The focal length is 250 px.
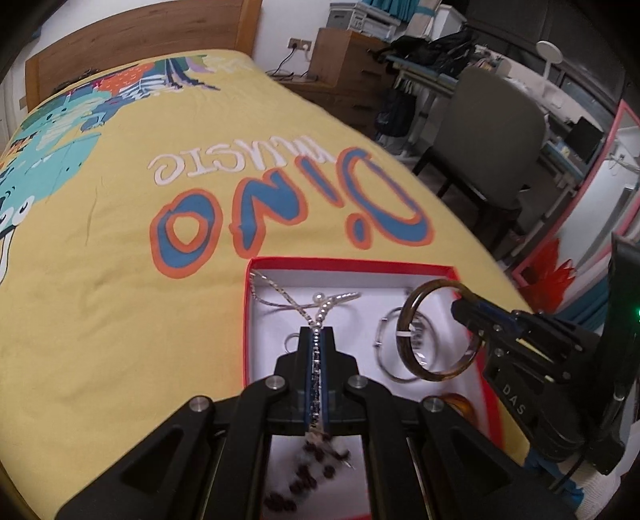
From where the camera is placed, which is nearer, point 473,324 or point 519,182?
point 473,324

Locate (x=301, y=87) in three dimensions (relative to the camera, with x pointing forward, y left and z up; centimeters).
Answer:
(114.7, 8.6, 106.5)

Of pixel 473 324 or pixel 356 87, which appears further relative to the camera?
pixel 356 87

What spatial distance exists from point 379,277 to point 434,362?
0.099 m

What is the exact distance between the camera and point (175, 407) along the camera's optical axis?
13.4 centimetres

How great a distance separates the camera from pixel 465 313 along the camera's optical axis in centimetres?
15.7

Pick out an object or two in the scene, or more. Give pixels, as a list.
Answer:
- bedspread (100, 280)
- silver chain necklace (304, 304)

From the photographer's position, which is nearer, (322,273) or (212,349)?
(212,349)

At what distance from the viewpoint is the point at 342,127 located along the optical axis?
1.633 ft

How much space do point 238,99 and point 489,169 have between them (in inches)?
32.58

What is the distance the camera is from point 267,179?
0.293 metres

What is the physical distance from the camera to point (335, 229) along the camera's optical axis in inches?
10.23

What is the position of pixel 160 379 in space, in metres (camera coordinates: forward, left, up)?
(0.142, 0.116, -0.081)

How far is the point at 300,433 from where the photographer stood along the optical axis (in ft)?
0.199

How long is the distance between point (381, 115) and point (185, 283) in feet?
5.181

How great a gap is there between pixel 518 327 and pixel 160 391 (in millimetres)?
262

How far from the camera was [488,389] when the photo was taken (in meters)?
0.162

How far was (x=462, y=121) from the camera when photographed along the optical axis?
0.655 metres
